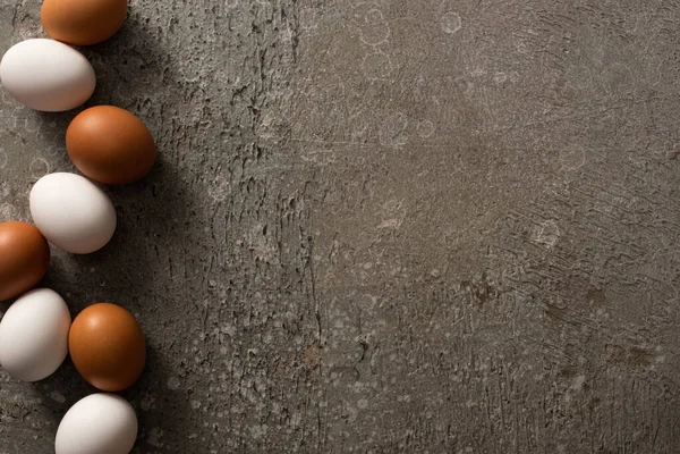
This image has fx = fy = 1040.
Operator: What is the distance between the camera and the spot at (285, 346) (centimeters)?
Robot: About 64.8 cm.
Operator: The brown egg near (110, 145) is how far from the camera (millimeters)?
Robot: Around 611 mm.
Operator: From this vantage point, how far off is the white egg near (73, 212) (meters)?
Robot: It's roughly 0.608 m from the lens.
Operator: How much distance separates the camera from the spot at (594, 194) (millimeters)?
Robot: The depth is 668 mm.
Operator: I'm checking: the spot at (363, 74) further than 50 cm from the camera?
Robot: yep
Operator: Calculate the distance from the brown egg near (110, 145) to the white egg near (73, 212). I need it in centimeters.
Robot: approx 4.5 cm
